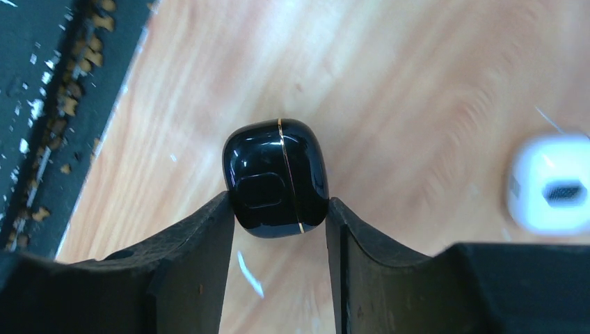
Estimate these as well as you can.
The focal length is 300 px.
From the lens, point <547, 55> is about 15.4 cm away.
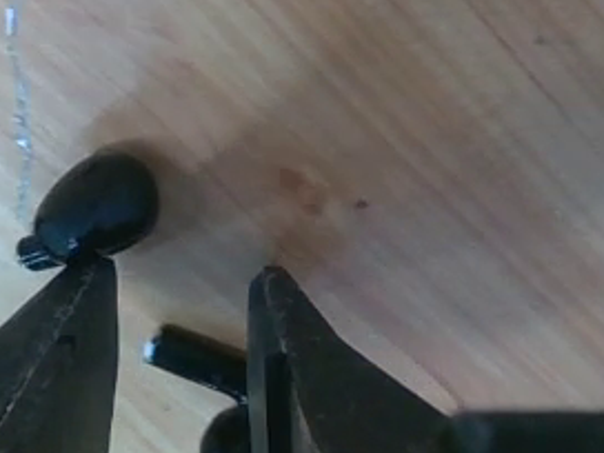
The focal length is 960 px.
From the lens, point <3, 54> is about 13.1 cm away.
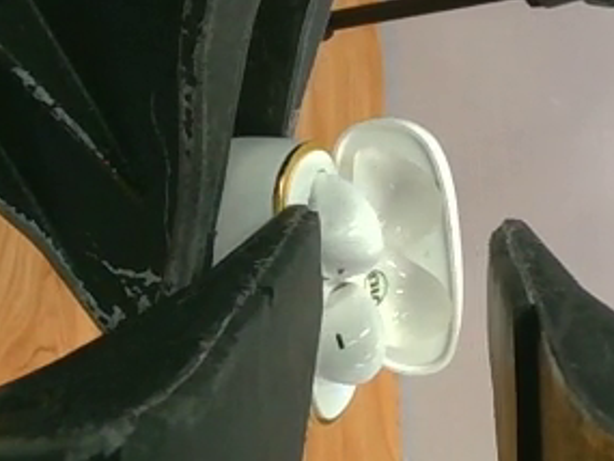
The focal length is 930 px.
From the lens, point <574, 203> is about 68.1 cm away.
